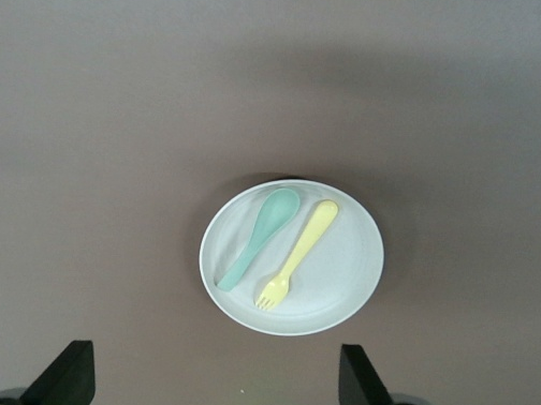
(1) How far the fingers are from the spoon at 279,207?
A. 0.589 m
B. 0.283 m
C. 1.225 m
Solution: B. 0.283 m
(2) How far must the arm move sideways so the gripper is aligned with the fork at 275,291?
A. 0.046 m left
B. 0.046 m right
Solution: B. 0.046 m right
(3) How far apart are the jaw tips and the plate at 337,276?
A. 0.116 m
B. 0.341 m
C. 0.585 m
D. 0.199 m
Solution: B. 0.341 m
(4) Please report the distance between the lens and the fork.
A. 0.485 m
B. 0.346 m
Solution: A. 0.485 m
